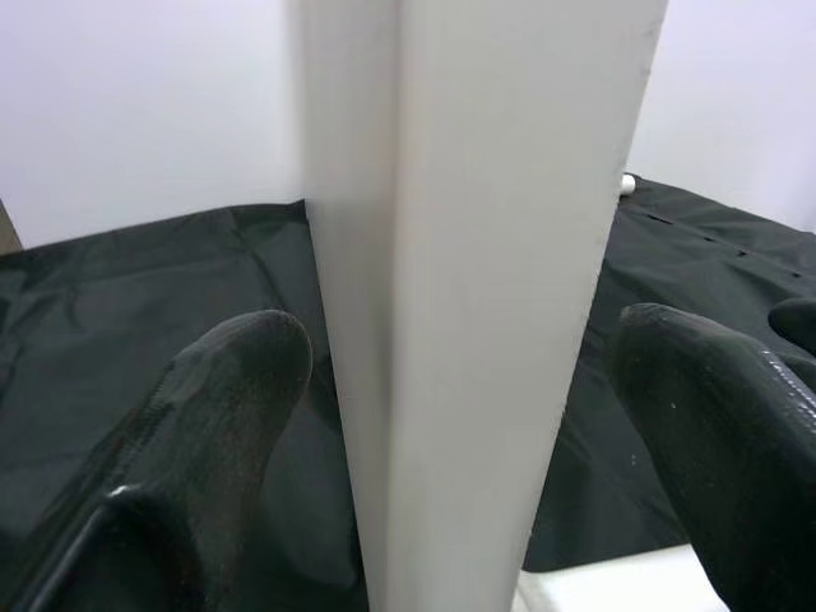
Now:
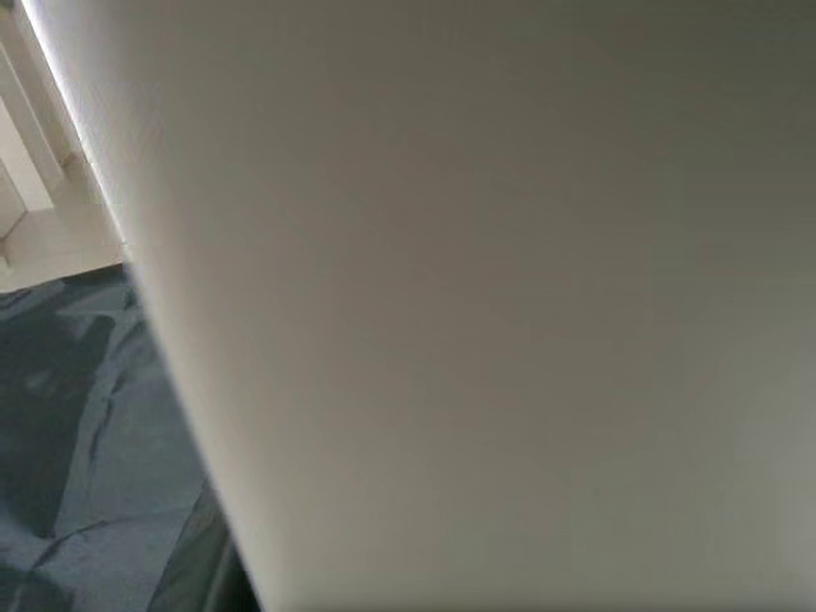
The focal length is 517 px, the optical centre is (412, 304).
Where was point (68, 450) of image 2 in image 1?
out of view
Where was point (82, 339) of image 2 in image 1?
out of view
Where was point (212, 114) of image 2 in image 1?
out of view
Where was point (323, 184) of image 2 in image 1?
out of view
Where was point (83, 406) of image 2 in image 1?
out of view
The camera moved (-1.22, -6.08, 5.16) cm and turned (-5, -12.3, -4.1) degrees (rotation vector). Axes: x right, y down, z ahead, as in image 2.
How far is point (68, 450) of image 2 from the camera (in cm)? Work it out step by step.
In image 1: out of view, so can't triangulate
Depth ≈ 28.7 cm
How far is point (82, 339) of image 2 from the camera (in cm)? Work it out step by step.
In image 1: out of view, so can't triangulate
Depth ≈ 36.9 cm
